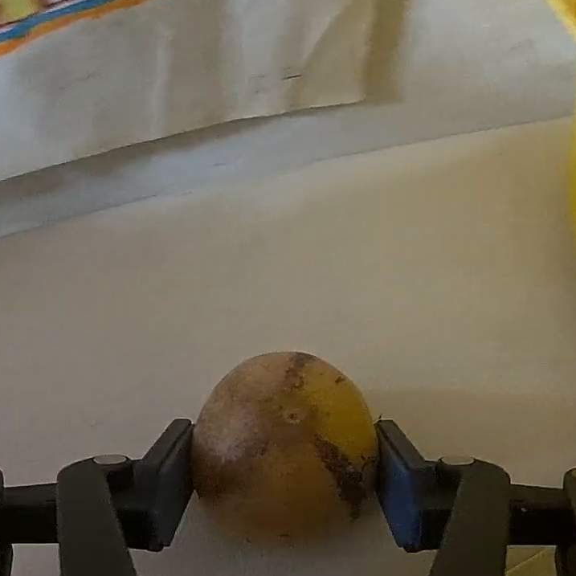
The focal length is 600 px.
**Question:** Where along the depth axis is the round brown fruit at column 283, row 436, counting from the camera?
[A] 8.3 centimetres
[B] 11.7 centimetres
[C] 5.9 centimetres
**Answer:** B

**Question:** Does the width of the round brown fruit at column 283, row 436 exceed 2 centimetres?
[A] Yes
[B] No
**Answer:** A

